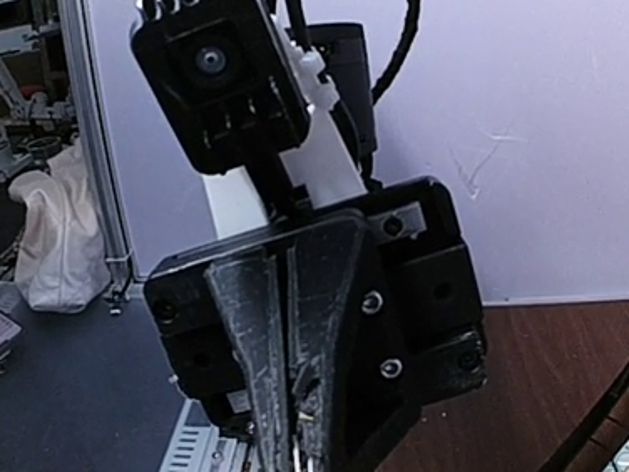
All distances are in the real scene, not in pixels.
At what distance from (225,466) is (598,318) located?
19.78 inches

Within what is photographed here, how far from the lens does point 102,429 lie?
0.56m

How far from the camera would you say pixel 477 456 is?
508 millimetres

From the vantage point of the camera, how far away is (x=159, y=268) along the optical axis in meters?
0.17

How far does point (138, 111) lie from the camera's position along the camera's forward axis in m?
0.71

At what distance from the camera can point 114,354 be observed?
0.68 metres

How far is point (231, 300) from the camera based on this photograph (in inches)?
5.63

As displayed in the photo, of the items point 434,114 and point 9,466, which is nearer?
point 9,466

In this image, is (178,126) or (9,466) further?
(9,466)

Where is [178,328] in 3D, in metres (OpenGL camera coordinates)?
(-0.042, -0.029, -0.171)

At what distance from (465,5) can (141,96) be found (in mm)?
426

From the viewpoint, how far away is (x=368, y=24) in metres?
0.65

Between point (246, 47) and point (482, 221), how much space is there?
0.67 meters

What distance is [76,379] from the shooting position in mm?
634

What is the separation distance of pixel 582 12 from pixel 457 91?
0.19m

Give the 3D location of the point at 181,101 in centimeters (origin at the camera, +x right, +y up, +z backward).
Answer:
(-3.4, 3.5, -14.2)

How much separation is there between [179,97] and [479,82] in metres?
0.60

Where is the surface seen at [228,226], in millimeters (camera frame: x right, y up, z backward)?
(-30, 3, -195)

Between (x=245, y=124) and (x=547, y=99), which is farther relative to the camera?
(x=547, y=99)

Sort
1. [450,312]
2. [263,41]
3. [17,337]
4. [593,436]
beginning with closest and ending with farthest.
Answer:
[263,41] → [450,312] → [593,436] → [17,337]

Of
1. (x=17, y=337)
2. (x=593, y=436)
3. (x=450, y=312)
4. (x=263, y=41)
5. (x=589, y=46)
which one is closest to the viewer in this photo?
(x=263, y=41)

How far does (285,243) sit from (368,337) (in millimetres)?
35

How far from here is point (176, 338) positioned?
0.18 m
